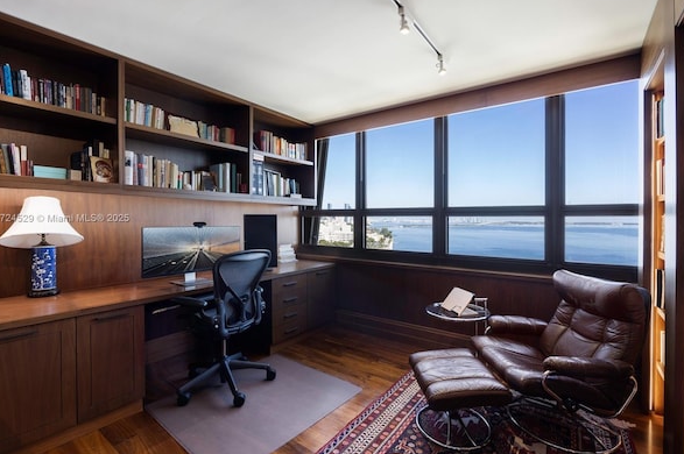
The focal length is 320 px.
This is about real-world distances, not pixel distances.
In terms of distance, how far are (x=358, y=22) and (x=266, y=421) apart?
2.67 meters

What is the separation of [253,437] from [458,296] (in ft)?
5.96

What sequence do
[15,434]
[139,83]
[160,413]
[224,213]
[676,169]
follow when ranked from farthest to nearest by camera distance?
[224,213] > [139,83] > [160,413] > [15,434] > [676,169]

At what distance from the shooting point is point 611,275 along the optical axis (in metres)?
2.49

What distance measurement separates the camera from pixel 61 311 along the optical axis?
1.96 meters

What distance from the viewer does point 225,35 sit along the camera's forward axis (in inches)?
85.5

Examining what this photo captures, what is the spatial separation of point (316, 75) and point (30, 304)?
2610 mm

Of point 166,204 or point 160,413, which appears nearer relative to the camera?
point 160,413

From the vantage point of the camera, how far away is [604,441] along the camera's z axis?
74.7 inches

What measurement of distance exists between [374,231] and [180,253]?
213 centimetres

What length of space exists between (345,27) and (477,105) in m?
1.58

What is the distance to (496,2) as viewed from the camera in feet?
5.84

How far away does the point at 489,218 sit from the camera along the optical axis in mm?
3103

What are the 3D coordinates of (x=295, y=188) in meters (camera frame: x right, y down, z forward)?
(-0.61, -0.52, 4.24)

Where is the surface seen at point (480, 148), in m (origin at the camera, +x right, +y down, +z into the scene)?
(1.41, -0.80, 3.16)

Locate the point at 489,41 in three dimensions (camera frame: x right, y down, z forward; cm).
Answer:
(105, -131, 219)

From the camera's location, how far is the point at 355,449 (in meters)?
1.90

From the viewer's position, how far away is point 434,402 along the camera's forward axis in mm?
1804

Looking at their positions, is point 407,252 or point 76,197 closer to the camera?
point 76,197

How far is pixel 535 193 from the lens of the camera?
286 centimetres

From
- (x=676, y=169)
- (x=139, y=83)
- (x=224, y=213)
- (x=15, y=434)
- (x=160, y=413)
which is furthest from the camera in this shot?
(x=224, y=213)

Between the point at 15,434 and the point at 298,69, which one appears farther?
the point at 298,69

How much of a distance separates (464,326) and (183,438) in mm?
2467
